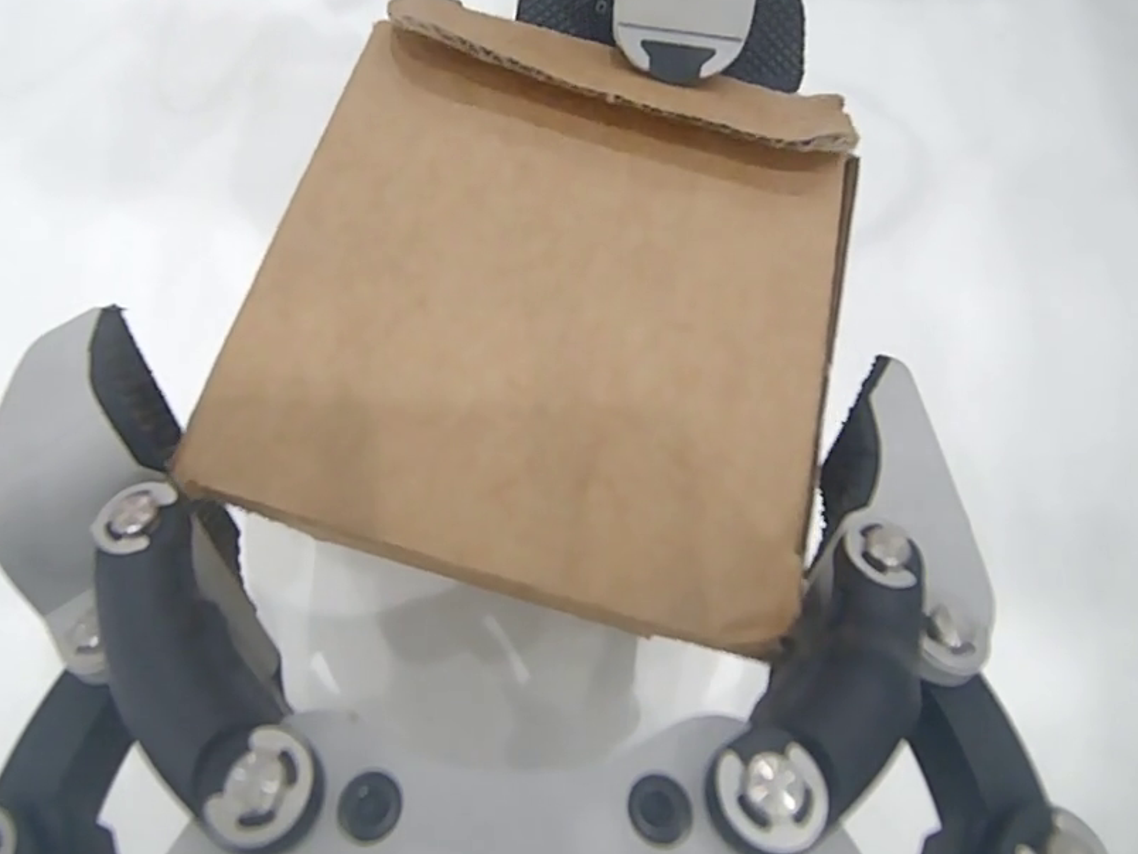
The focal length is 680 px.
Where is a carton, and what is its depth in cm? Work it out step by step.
Pixel: (535, 337)
Endpoints: (270, 246), (827, 388)
Size in the image = √((827 - 270)² + (388 - 246)²) = 575 px
Real size ≈ 8.2 cm
Distance = focal length × real size / size in the image = 680 × 8.2 / 575 = 9.7 cm
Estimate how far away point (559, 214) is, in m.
0.100
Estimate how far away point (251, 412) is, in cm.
8.6
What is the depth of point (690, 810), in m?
0.057
